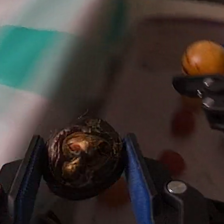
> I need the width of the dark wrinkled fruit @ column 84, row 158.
0.041 meters
